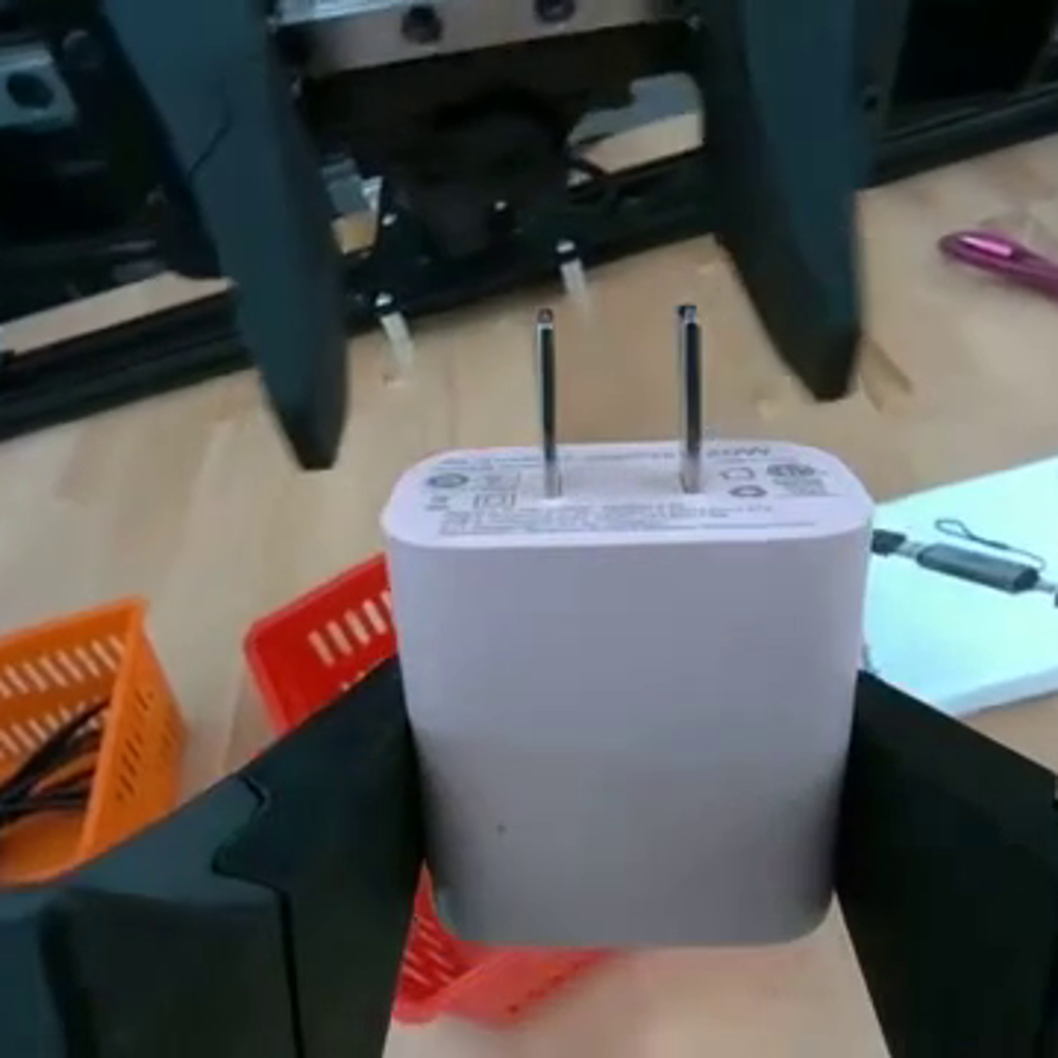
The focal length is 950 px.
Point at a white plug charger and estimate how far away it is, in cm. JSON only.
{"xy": [633, 606], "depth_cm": 8.0}
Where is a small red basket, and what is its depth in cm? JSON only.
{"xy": [318, 642], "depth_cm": 33.2}
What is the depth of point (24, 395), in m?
0.598
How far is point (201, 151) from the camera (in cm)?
11.5
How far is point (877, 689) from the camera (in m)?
0.093
